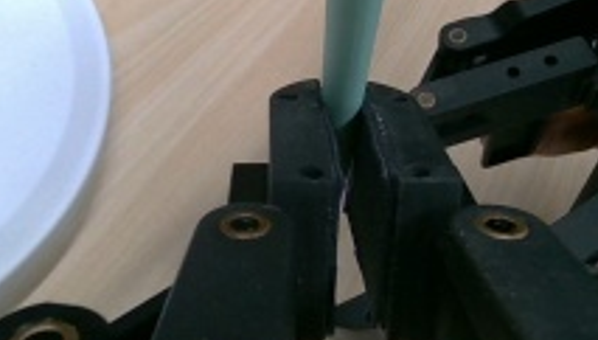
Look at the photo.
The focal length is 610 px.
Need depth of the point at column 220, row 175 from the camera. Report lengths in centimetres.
22.8 centimetres from the camera.
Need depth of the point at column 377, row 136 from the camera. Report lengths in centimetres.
9.5 centimetres from the camera.
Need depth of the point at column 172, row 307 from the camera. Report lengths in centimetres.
6.2 centimetres from the camera.
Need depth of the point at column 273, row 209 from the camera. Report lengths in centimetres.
7.8 centimetres from the camera.
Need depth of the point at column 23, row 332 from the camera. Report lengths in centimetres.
6.2 centimetres from the camera.
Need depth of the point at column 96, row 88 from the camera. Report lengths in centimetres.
21.4 centimetres from the camera.
